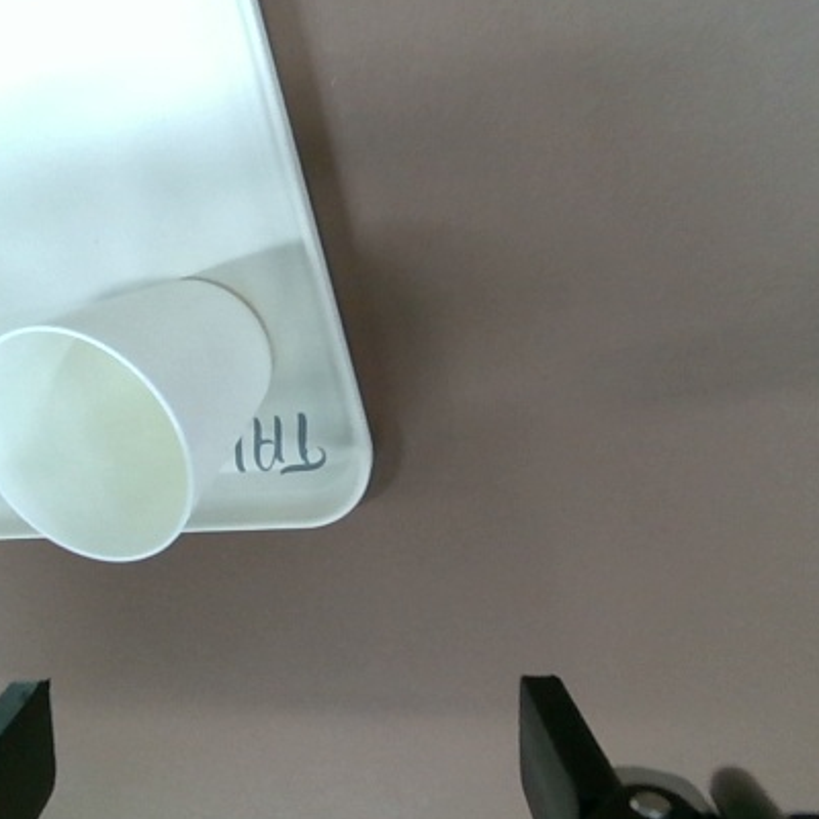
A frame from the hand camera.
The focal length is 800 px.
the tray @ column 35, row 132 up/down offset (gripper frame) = 14.4 cm up
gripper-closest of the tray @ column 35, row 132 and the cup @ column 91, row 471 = the cup
